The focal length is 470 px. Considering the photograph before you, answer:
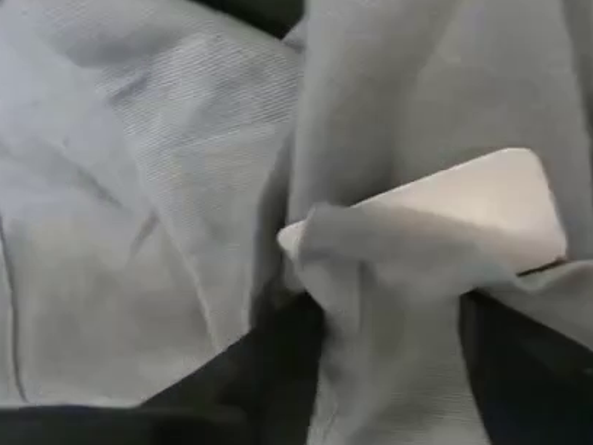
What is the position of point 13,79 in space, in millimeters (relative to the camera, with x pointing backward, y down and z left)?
(-111, -32, 62)

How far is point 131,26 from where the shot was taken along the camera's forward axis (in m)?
0.096

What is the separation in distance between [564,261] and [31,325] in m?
0.128

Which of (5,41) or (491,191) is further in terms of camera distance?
(5,41)

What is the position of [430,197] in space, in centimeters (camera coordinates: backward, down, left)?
(-8.7, -0.5, -2.6)

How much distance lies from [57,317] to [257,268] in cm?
5.9

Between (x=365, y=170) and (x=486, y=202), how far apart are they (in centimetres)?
2.4

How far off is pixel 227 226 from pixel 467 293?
2.12 inches

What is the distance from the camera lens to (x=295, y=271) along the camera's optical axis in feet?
0.322

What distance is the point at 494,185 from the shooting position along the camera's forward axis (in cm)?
8.4

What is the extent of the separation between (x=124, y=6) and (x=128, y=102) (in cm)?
1.9

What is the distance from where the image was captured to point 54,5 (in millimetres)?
98

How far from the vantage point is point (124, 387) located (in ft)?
0.408

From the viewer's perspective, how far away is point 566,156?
0.081m

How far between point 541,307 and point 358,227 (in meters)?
0.039

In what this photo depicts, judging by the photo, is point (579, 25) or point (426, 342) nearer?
point (579, 25)

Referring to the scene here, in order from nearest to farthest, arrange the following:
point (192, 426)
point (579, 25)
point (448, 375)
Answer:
1. point (192, 426)
2. point (579, 25)
3. point (448, 375)

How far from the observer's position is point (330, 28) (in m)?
0.084

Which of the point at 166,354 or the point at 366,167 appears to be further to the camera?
the point at 166,354

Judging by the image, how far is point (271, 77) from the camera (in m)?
0.092

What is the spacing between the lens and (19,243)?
12.6 cm

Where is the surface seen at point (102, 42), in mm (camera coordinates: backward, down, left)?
(-99, -36, 39)

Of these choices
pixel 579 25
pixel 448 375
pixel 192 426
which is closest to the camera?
pixel 192 426
